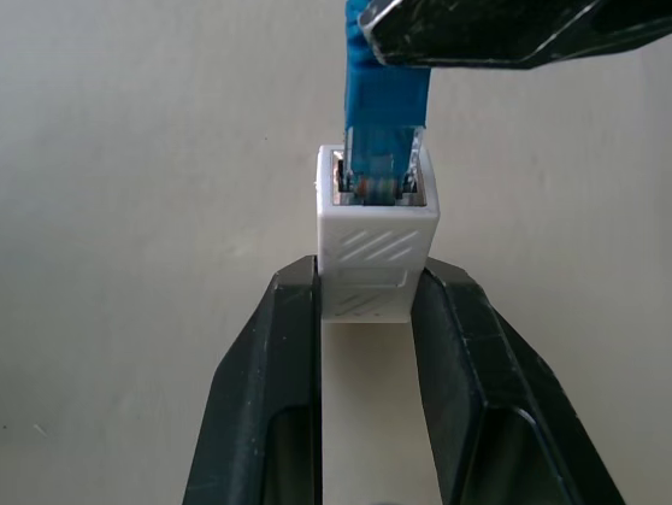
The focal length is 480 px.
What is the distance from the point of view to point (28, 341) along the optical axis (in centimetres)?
9.8

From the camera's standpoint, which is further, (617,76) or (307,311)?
(617,76)

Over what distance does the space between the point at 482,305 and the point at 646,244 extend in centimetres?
6.9

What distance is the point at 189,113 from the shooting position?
115mm

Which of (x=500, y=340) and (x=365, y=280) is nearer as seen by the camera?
(x=500, y=340)

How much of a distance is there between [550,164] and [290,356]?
9.0cm

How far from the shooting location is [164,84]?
11.6 cm

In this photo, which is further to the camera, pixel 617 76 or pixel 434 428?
pixel 617 76

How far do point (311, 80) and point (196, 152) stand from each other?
34mm

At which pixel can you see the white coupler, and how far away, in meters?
(375, 246), 0.084 meters

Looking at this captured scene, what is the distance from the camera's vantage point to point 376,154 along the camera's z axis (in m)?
0.077

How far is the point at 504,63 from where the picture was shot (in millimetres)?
60

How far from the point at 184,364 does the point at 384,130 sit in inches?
2.44

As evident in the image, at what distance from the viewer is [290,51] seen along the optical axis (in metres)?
0.120

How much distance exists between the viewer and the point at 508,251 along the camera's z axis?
111 mm

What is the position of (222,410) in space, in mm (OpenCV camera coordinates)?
(-15, 21, 62)

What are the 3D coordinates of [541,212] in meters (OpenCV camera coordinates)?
(0.050, -0.010, 0.116)

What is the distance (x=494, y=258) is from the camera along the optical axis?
109 millimetres
